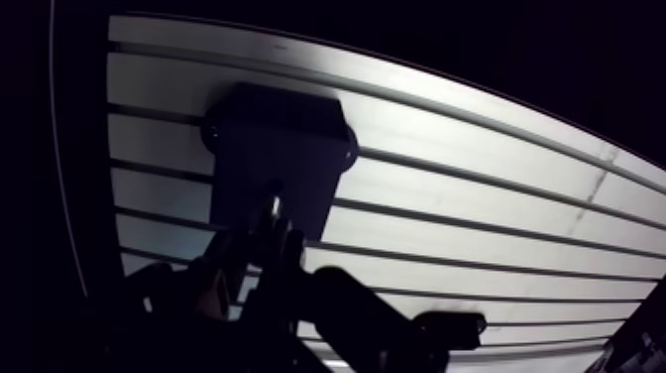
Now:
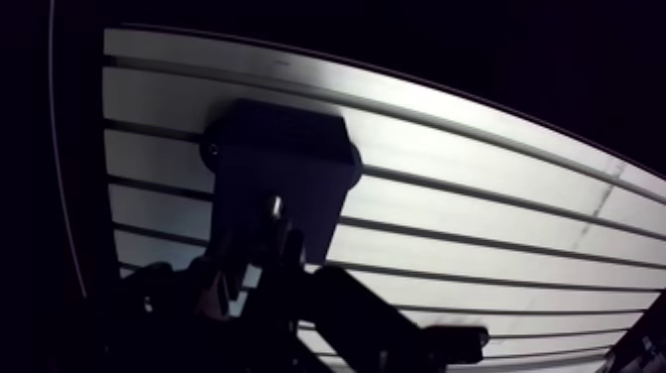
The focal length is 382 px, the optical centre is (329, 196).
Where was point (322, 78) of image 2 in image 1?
[320, 62]
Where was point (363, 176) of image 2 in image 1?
[359, 158]
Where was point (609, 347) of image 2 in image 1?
[607, 337]
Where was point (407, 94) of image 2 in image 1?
[402, 78]
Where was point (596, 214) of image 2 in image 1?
[590, 200]
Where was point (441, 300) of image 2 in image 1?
[438, 284]
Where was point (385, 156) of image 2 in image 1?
[381, 138]
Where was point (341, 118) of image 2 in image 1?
[337, 101]
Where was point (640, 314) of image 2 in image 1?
[638, 305]
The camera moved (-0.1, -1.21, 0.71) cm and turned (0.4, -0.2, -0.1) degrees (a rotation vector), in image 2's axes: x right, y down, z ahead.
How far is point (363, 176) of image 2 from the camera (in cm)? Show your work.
Match in image 1: (359, 158)
Lens distortion: small
Without the rotation = (359, 158) rotated by (-0.4, 0.2, 0.1) degrees = (360, 161)
Disparity in y = 161 - 176 = -15 px
Pixels from centre = 161 - 196 = -35 px
Depth = (focal length × move down - pixels from centre × move ahead) / disparity = (382 × (-1.21) - (-35) × 0.71) / (-15) = (-462.22 - (-24.85)) / (-15) = -437.37 / (-15) = 29.2 cm
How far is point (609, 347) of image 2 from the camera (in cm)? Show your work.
Match in image 1: (607, 337)
Lens distortion: too large to triangulate
Depth ≈ 52.7 cm
